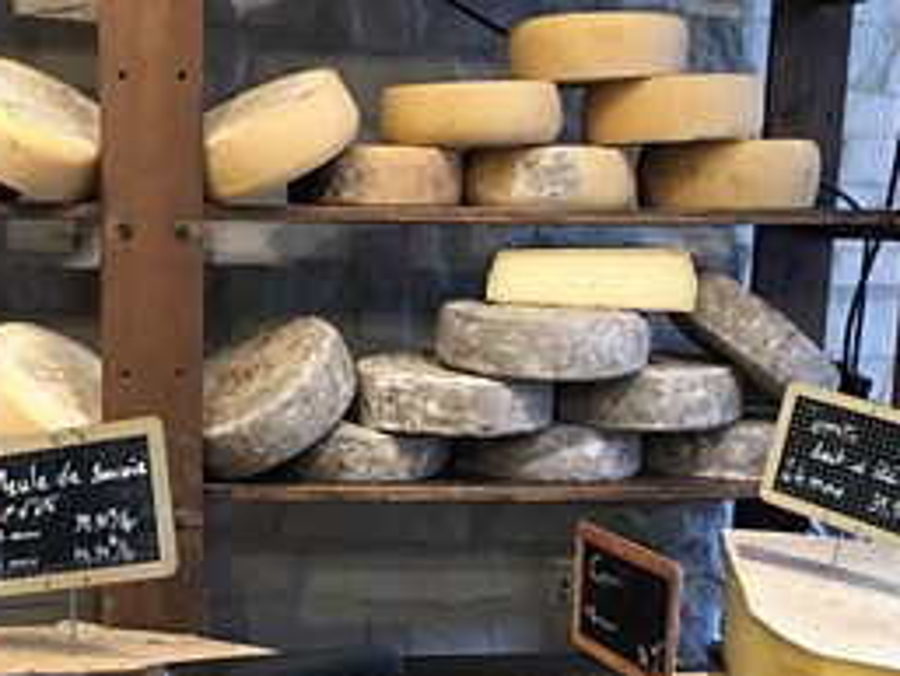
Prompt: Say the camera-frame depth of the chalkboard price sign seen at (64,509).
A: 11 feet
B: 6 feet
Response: B

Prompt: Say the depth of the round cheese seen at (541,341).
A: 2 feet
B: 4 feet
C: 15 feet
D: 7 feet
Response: D

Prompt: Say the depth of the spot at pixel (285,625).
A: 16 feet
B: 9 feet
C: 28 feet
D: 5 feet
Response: B

